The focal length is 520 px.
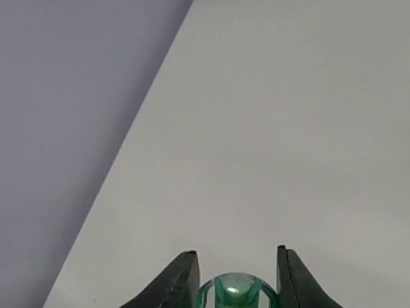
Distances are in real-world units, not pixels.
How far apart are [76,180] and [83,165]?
0.066 ft

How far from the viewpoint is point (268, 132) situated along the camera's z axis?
0.479m

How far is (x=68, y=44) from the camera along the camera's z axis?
64.5 cm

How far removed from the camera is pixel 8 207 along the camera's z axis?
63.4 cm

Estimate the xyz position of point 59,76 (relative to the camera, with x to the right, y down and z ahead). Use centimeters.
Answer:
(-17.1, -9.0, 64.4)

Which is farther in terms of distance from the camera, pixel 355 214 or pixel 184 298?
pixel 355 214

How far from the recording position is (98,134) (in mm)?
684

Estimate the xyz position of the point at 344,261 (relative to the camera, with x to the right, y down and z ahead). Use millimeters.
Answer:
(100, 77, 358)

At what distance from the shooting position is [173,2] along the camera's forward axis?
28.15 inches

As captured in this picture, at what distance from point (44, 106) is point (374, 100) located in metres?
0.399

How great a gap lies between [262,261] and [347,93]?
0.515ft

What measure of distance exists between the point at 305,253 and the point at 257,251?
51 millimetres

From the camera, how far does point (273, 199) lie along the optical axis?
0.438 m

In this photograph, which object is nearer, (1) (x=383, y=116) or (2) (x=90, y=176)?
(1) (x=383, y=116)

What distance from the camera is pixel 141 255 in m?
0.541

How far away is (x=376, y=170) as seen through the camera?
37.4 centimetres

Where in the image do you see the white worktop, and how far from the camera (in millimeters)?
[359,142], 398 millimeters

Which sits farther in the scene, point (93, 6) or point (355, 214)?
point (93, 6)
